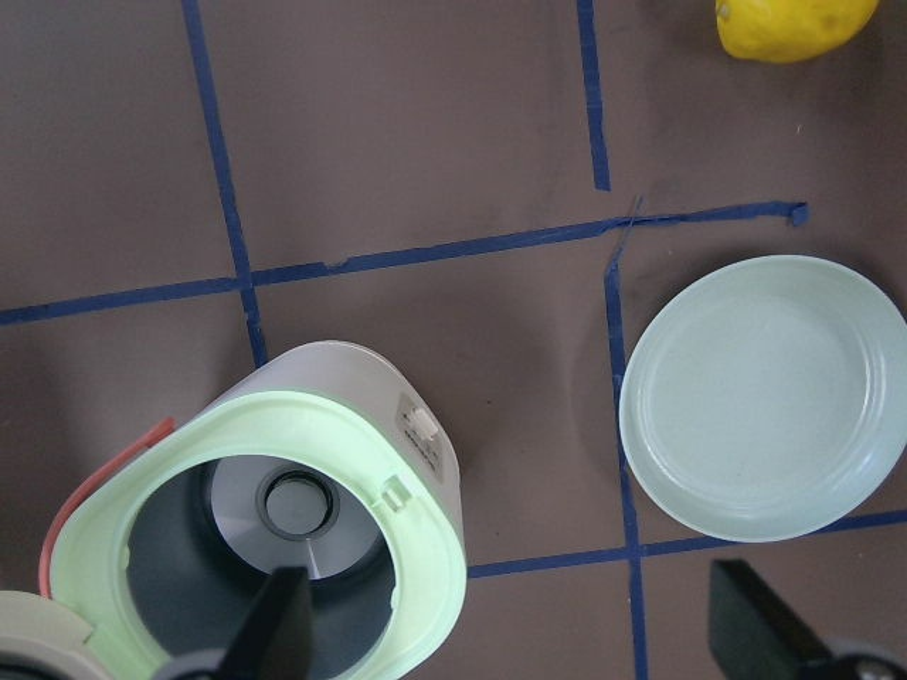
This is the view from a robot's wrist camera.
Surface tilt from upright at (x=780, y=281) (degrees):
69
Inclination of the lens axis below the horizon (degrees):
77
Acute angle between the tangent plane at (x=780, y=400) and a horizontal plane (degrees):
1
